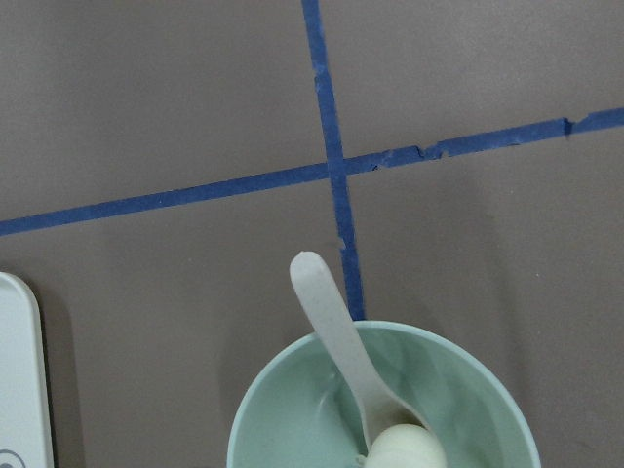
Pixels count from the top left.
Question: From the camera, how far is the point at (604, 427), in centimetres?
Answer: 22.9 centimetres

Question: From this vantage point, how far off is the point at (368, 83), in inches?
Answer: 10.4 inches

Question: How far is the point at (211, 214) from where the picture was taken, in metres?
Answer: 0.278 metres

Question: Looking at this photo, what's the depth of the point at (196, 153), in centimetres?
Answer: 28.3 centimetres

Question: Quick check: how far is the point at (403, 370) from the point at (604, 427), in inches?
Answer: 4.2 inches

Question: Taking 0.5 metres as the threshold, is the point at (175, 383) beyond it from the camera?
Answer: no

